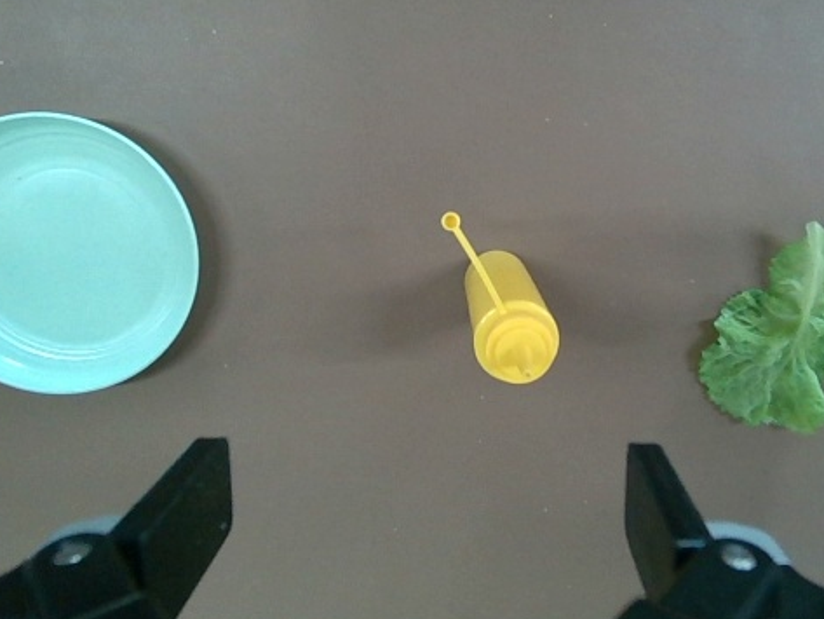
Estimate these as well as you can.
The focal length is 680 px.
If this photo were printed on thin paper and held up to a light, would the lettuce leaf at (786, 340) look to the left or right of the yellow squeeze bottle at (511, 323) when seen from the back?
1. right
2. left
Answer:
2.
Which way would a fan aimed from the lettuce leaf at (786, 340) at the yellow squeeze bottle at (511, 323) push the air, right or left as seen by the camera?
1. left
2. right
Answer:
1.
